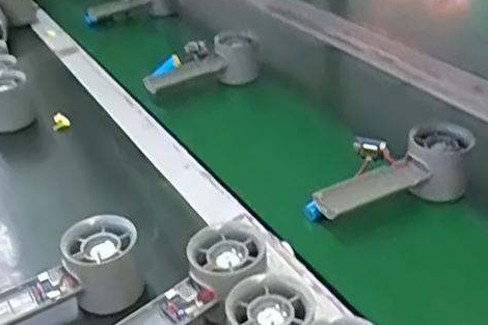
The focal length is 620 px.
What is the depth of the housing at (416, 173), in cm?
56.4
